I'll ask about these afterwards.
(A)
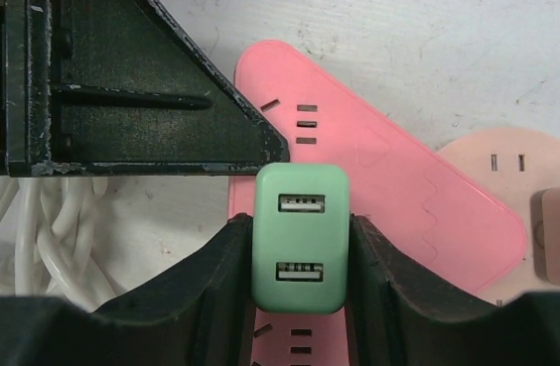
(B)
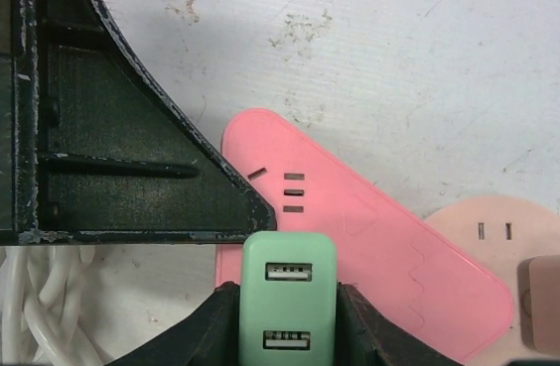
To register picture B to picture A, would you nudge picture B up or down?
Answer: up
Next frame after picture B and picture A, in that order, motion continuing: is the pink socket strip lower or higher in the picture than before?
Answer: higher
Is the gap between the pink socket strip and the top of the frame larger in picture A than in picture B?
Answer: no
